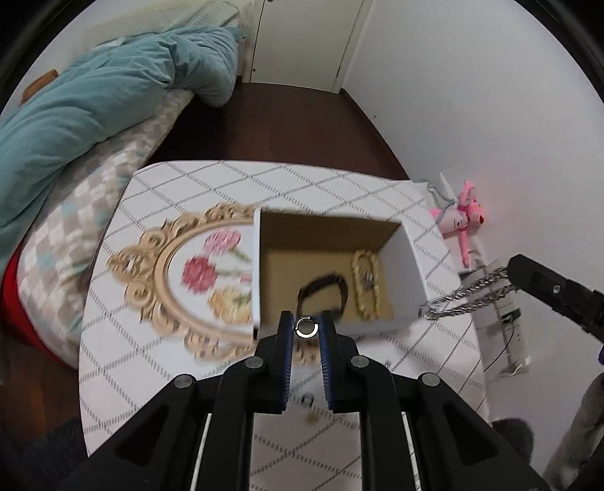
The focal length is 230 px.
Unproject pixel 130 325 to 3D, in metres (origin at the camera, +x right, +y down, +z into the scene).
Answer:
(-0.197, 0.078, 0.200)

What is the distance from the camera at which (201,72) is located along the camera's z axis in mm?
507

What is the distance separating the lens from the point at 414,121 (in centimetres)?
100.7

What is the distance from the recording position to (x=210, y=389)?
0.07 meters

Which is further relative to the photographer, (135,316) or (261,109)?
(261,109)

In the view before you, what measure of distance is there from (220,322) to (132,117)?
0.45 m

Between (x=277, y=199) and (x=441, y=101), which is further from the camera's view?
(x=441, y=101)

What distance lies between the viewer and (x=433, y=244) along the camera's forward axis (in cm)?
37.2

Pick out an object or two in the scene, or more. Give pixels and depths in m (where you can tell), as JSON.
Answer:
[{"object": "gold bracelet", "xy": [365, 283]}, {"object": "round white table", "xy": [170, 377]}, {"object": "chain", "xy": [468, 291]}, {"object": "gold floral medallion", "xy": [170, 279], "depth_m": 0.242}, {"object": "teal duvet", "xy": [94, 102]}, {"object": "open white cardboard box", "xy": [410, 260], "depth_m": 0.255}]

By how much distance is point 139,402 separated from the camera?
0.16 metres

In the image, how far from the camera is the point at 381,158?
134.2cm

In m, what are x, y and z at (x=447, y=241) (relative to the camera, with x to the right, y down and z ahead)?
(0.550, -0.059, 0.772)

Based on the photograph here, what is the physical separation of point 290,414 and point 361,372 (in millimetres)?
176

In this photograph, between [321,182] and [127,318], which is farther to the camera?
[321,182]

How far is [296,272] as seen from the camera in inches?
11.12

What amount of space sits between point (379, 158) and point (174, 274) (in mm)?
1421

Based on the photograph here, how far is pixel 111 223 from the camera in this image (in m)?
0.26

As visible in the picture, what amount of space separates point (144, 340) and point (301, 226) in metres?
0.22
